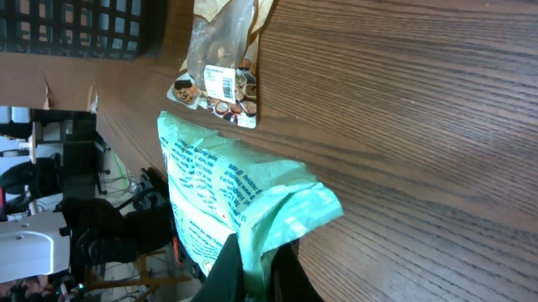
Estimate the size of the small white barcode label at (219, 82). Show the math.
Real size ≈ 3.6 cm
Edge pixels: (219, 67), (219, 98)
Apparent size = 98 - 67 = 31 px
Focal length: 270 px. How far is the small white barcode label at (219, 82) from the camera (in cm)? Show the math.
Depth = focal length * real size / apparent size = 270 * 3.6 / 31 = 31.4 cm
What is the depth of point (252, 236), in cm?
7.4
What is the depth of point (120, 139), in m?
0.680
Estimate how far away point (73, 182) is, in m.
3.594
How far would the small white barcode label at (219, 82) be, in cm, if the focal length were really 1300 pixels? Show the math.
Depth = focal length * real size / apparent size = 1300 * 3.6 / 31 = 151.0 cm
